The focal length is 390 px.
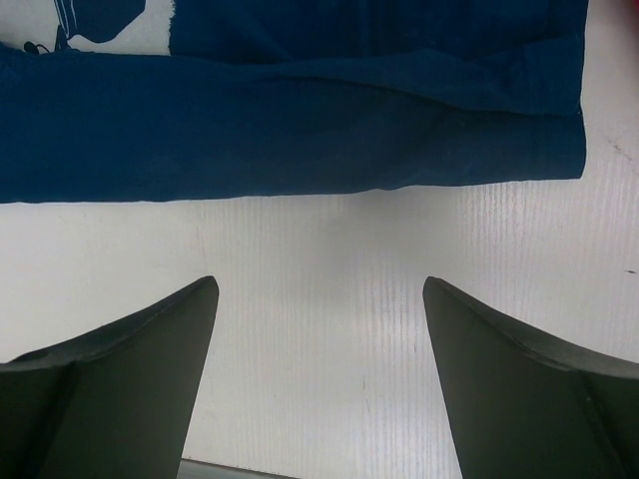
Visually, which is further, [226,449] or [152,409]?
[226,449]

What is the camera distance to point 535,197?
237mm

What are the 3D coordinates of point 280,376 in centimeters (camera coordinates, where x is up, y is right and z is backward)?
(-10.2, -3.1, -30.1)

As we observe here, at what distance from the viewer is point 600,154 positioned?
0.736 feet

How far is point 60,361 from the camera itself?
0.071 meters

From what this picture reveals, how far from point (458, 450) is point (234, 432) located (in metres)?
0.256

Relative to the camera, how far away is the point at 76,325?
342mm

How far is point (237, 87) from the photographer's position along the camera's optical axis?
0.262 meters

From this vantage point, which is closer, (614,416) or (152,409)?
(614,416)

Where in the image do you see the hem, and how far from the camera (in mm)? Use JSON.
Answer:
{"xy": [300, 140], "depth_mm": 256}

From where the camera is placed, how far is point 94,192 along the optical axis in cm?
30.7

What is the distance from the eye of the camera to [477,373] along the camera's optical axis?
0.326 feet

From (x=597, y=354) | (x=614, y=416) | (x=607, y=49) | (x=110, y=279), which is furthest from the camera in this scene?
(x=110, y=279)

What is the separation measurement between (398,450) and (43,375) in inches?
11.16

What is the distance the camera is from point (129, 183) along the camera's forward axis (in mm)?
298

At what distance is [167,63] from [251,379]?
243 mm

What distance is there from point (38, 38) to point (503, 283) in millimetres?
386

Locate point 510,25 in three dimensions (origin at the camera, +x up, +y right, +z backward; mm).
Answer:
(126, 109, -221)
